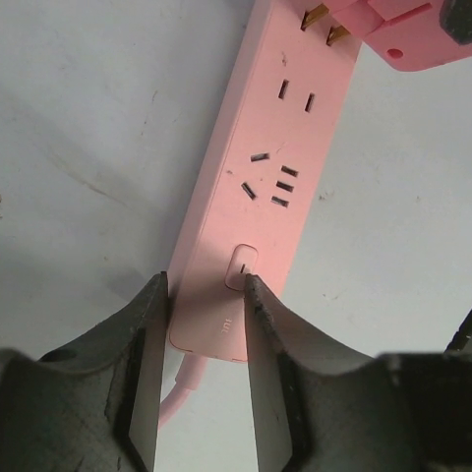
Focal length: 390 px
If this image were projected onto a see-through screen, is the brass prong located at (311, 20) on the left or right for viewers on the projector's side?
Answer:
Right
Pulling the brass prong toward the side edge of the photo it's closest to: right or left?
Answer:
Right
